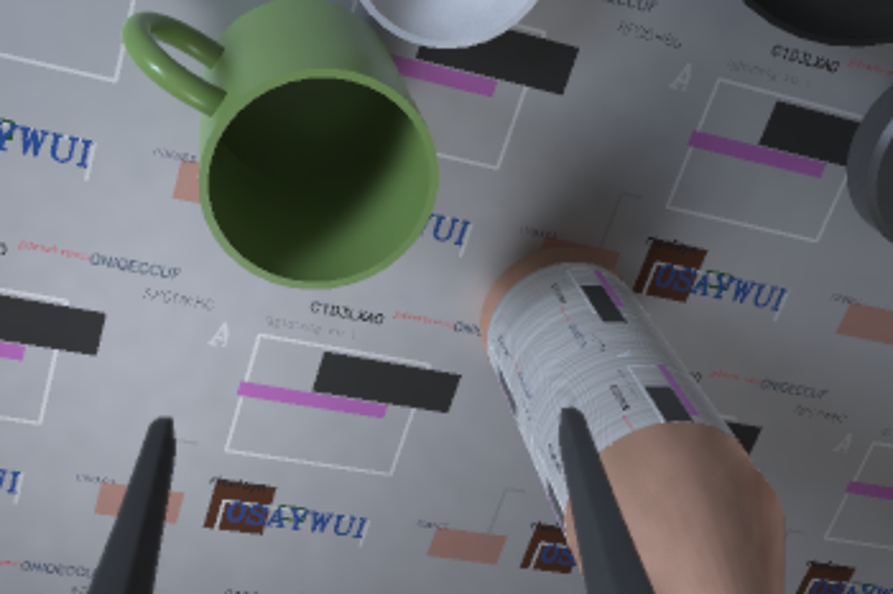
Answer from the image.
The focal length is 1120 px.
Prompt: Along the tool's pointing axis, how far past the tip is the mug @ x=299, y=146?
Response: 29.1 cm.

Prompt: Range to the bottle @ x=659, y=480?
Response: 35.5 cm.

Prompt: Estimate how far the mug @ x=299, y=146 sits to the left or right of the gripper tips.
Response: Left by 2.8 cm.

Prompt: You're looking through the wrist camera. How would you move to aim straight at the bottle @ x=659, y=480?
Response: Right by 8.9 cm, then down by 16.7 cm.

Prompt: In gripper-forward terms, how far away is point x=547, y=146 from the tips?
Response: 30.6 cm.

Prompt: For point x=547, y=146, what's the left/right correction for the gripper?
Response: Right by 7.6 cm.

